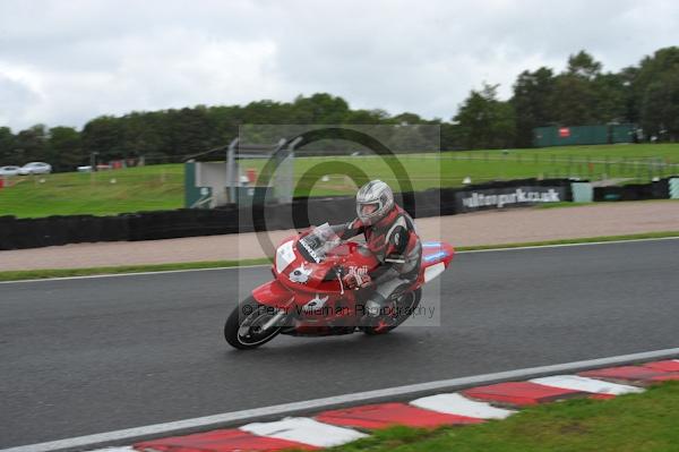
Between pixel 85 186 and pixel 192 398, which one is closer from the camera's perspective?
pixel 192 398

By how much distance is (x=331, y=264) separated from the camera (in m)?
6.58

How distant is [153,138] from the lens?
67.2 meters

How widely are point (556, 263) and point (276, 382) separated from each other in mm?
7797

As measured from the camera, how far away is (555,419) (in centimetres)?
466

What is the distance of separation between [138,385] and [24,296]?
5189 millimetres

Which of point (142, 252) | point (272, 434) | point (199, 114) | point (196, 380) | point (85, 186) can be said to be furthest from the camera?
point (199, 114)

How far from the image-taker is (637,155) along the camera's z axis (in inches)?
2087

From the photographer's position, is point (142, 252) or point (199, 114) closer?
point (142, 252)

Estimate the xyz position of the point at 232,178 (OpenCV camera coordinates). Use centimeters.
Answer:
(-330, -146, 2184)

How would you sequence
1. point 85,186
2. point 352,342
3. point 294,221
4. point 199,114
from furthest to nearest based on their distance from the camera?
point 199,114 > point 85,186 > point 294,221 > point 352,342

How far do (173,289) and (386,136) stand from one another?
1000 centimetres

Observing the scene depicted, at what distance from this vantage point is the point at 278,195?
20.6 m

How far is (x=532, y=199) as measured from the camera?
992 inches

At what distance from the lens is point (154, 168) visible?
144 ft

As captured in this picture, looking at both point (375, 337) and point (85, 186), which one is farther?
point (85, 186)

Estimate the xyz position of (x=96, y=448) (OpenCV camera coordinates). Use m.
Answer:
(-1.51, 1.38, 4.41)

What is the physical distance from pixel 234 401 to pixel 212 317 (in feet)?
10.2

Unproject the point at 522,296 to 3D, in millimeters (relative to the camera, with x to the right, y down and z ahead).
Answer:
(2430, 933, 9422)

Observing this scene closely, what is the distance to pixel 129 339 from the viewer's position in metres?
7.27

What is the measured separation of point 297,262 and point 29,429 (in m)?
2.67

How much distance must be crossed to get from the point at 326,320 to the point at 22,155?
73.7m

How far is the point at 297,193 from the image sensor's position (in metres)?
21.7
